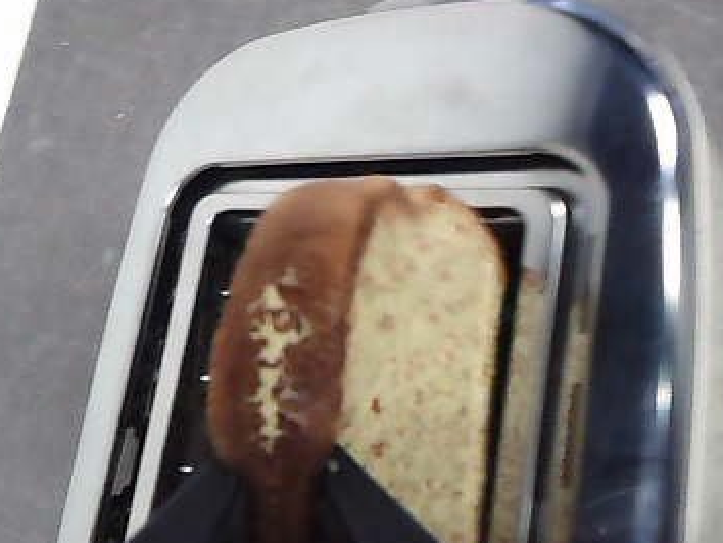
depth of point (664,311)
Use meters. Roughly 0.190 meters.
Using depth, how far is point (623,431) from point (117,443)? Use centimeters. ~13.4 centimeters
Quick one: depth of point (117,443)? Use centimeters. It's about 24.8 centimeters away.
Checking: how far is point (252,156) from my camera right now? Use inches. Close to 9.9 inches.
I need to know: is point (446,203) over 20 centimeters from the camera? nope
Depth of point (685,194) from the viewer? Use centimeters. 19.8 centimeters from the camera.
